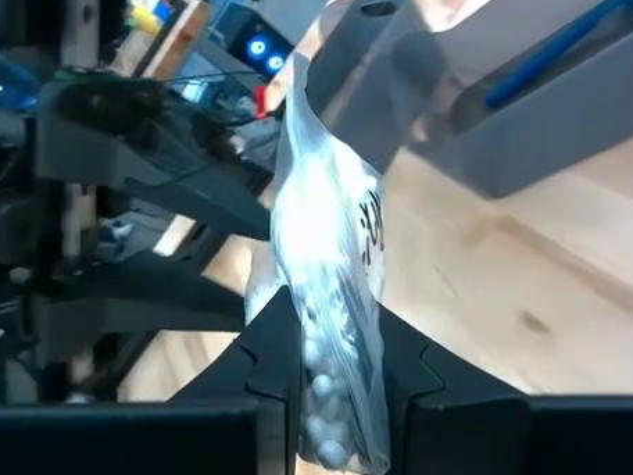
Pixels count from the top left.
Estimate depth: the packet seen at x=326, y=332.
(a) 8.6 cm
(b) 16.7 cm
a
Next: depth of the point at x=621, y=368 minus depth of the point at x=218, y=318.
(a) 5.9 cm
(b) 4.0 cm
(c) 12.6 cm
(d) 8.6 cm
d
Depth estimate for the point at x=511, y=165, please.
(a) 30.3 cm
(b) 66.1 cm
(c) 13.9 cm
a
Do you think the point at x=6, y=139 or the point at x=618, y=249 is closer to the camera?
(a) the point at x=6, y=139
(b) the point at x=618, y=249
a
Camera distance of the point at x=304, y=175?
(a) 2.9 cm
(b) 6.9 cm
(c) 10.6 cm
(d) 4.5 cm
c
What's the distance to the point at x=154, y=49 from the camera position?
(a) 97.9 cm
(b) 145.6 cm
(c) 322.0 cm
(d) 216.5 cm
b
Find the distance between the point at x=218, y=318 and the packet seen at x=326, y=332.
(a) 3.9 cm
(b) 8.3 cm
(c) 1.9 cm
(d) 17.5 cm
b
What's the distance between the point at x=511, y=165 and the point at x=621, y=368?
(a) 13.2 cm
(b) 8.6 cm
a
